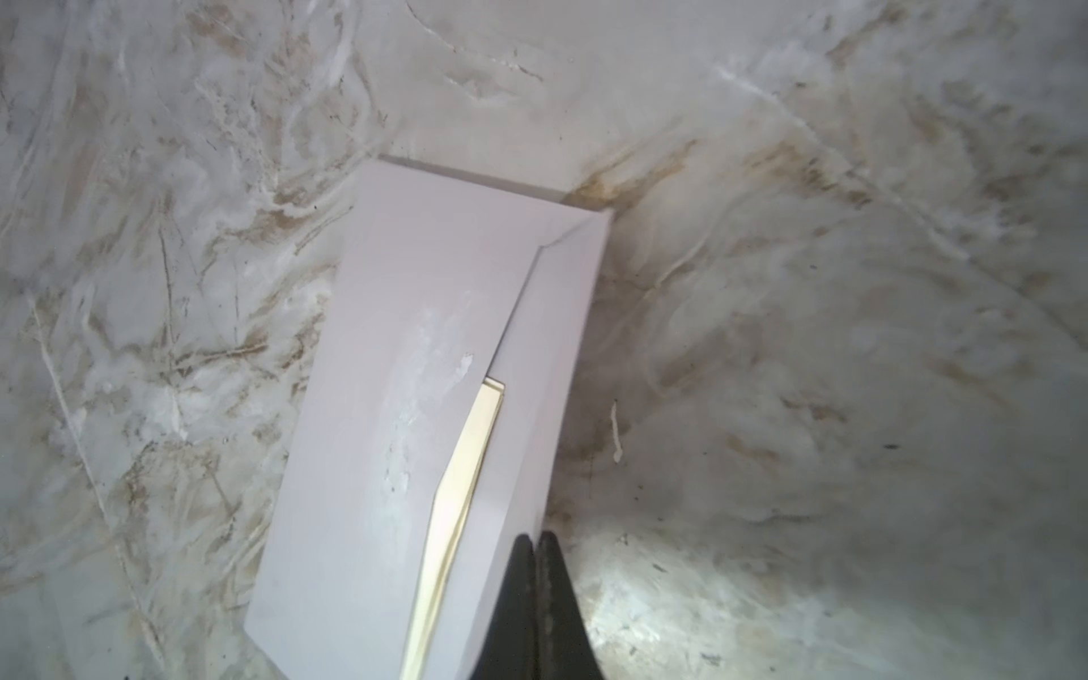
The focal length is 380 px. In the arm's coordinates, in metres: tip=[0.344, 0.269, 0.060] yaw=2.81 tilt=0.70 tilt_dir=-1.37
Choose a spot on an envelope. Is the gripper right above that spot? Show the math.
Envelope: pixel (466, 275)
Spot straight below the gripper: (578, 506)
Error right in the image ~ -0.043 m
Error up in the image ~ 0.080 m
Image right, in the arm's axes = (cos(yaw), sin(yaw)) = (cos(2.81), sin(2.81)) = (-0.946, 0.326)
Image up, in the arm's axes = (-sin(yaw), cos(yaw)) = (-0.326, -0.946)
Move = error right * image right + error up * image up = -0.043 * (-0.946, 0.326) + 0.080 * (-0.326, -0.946) = (0.015, -0.090) m
Goal = tip + move = (0.344, 0.269) + (0.015, -0.090) = (0.359, 0.179) m
Distance to move = sqrt(0.015**2 + (-0.090)**2) = 0.091 m
Lined up (within 0.02 m)? 0.091 >= 0.02, so no
